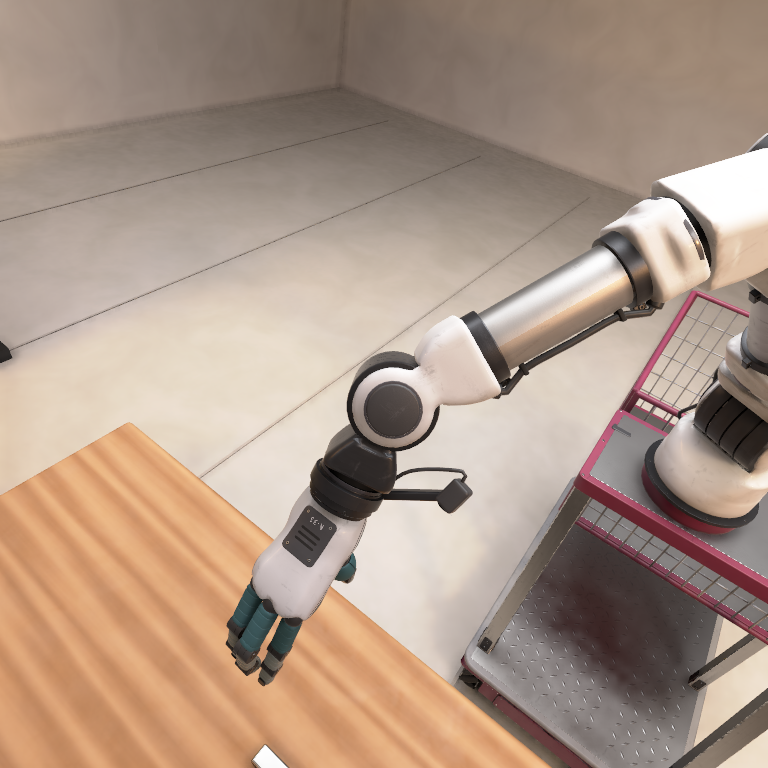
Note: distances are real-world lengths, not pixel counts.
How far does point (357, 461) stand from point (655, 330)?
2.934 m

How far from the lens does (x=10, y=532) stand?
732 millimetres

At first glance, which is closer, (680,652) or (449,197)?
(680,652)

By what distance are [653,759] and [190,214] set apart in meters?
3.166

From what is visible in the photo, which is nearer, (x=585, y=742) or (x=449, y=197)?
(x=585, y=742)

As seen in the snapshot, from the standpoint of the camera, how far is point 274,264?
285.9 cm

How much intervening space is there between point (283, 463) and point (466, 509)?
65.6 cm

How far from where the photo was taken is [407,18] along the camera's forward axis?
4882mm

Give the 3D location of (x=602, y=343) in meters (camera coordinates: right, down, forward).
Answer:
(1.116, -0.207, 2.755)

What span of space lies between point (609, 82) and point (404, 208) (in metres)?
2.067

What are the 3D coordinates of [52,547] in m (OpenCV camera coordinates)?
(-0.445, 0.220, 0.725)

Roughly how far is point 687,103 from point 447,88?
2.038 metres

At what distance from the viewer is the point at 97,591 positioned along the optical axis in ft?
2.266

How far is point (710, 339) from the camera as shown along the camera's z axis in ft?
9.648

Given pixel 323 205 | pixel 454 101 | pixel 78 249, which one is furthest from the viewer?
pixel 454 101

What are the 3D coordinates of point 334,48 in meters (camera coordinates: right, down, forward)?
(-0.489, -3.312, 5.326)

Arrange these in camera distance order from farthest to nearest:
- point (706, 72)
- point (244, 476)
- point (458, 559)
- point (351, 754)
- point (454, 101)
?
1. point (454, 101)
2. point (706, 72)
3. point (244, 476)
4. point (458, 559)
5. point (351, 754)

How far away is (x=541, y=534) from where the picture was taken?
1.644m

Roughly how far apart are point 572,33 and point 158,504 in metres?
4.803

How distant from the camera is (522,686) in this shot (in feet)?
4.287

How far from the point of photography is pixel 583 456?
213.3cm

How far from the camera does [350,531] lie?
0.445 metres
